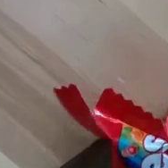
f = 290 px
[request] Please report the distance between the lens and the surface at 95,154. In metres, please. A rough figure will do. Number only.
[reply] 0.09
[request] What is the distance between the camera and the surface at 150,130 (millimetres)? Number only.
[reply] 98
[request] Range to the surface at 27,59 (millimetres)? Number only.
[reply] 134
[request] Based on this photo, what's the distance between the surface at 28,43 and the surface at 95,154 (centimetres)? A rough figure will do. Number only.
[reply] 7
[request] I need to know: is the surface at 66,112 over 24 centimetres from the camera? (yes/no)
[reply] no
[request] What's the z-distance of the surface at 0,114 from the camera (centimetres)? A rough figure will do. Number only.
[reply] 14
